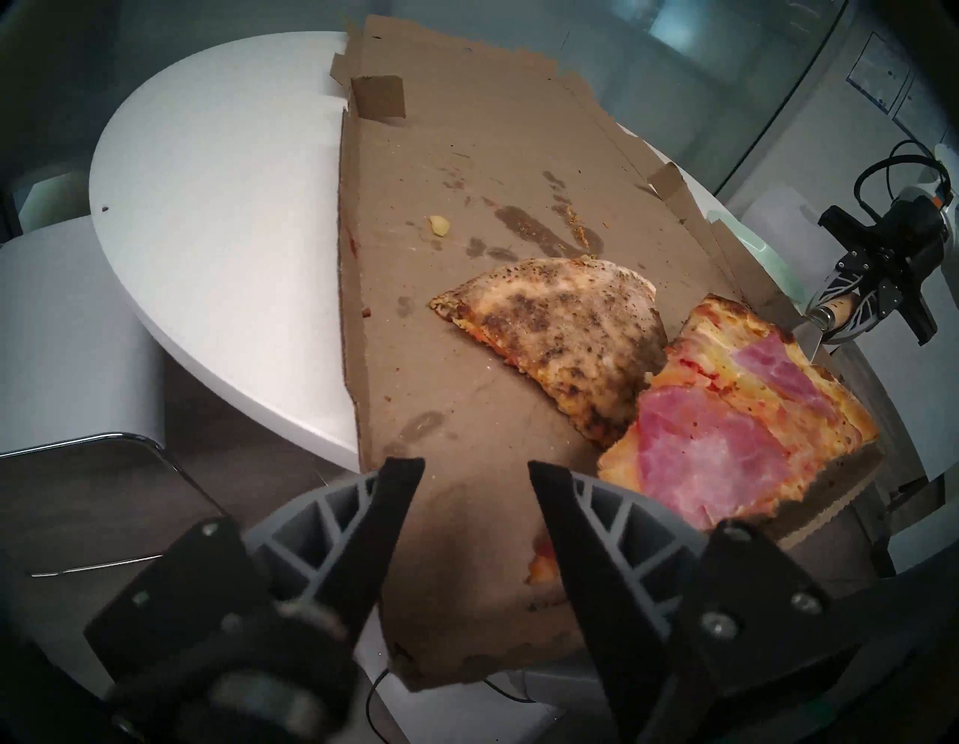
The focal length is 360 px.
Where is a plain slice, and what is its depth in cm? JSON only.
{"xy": [577, 324], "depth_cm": 21.6}
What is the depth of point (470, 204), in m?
0.29
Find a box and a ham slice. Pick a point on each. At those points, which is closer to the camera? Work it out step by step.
Box: at (471, 132), depth: about 38.6 cm
Ham slice: at (710, 458), depth: about 13.5 cm
Depths: 13.5 < 38.6
Closer: ham slice
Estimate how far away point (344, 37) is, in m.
0.50
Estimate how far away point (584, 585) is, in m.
0.07
